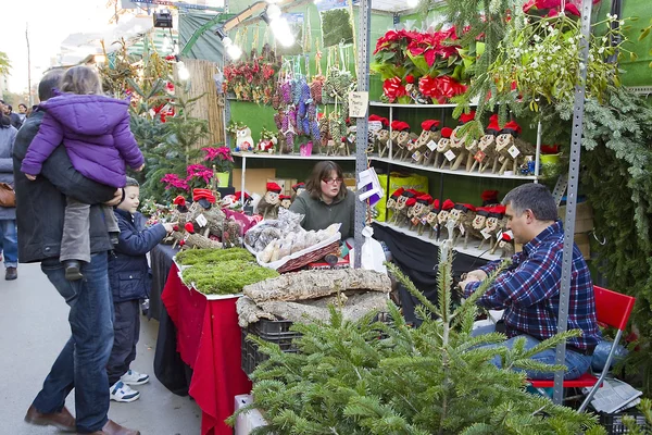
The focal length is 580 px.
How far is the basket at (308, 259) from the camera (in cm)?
316.8
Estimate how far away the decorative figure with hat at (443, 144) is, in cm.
501.2
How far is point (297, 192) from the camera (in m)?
5.848
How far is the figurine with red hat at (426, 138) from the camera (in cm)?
519.1
